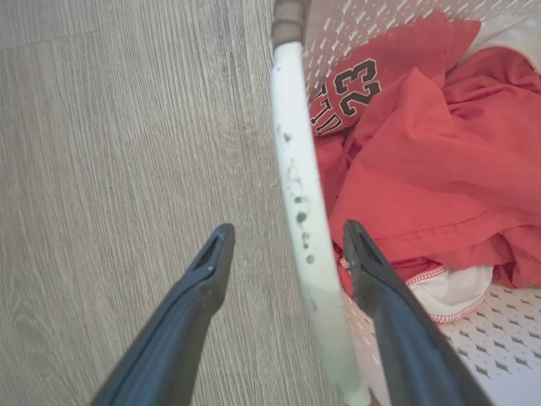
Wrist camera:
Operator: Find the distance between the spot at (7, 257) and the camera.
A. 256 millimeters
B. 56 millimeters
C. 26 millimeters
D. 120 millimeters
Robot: A
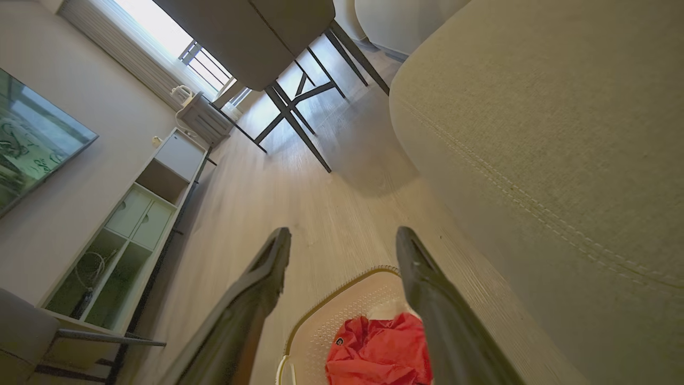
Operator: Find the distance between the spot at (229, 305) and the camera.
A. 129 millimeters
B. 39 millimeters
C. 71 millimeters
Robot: C
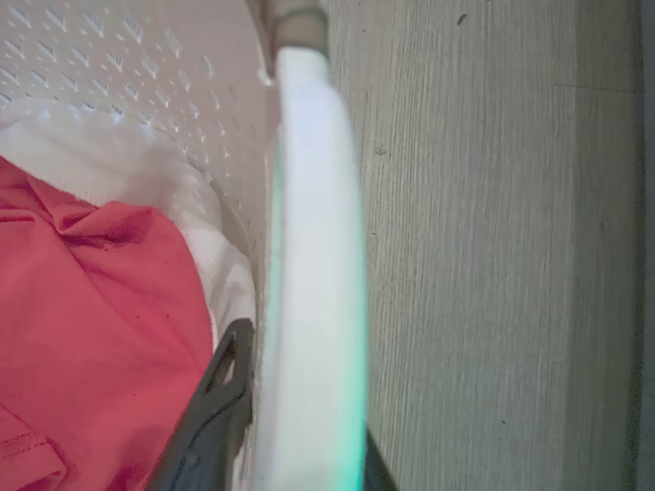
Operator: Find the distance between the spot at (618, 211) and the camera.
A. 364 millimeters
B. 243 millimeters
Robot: B
